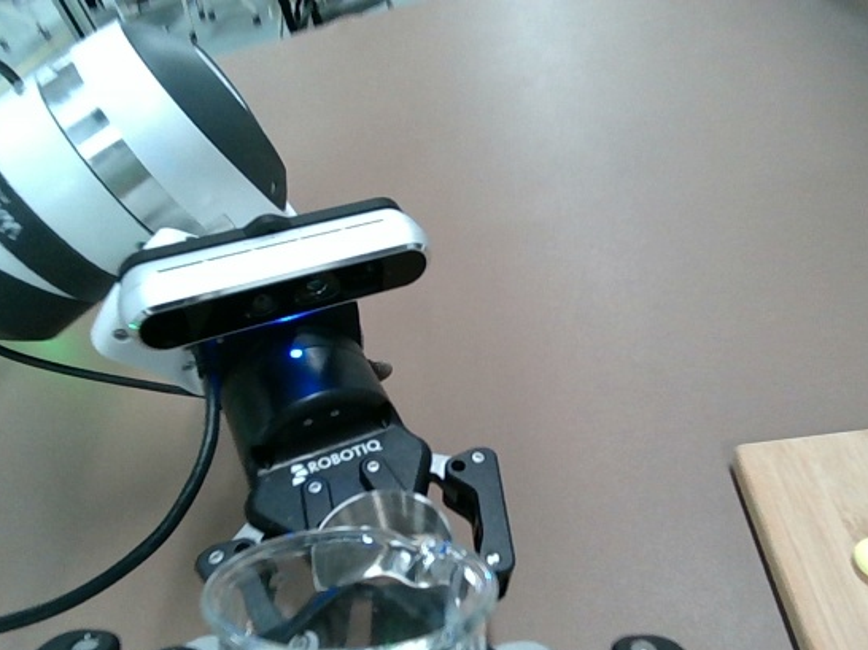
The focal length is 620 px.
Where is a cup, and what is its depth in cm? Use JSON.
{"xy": [348, 628], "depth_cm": 13.7}
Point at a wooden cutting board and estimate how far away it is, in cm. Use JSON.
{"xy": [819, 493], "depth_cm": 31.1}
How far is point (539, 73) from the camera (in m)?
0.789
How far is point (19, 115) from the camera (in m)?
0.245
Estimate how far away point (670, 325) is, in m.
0.439
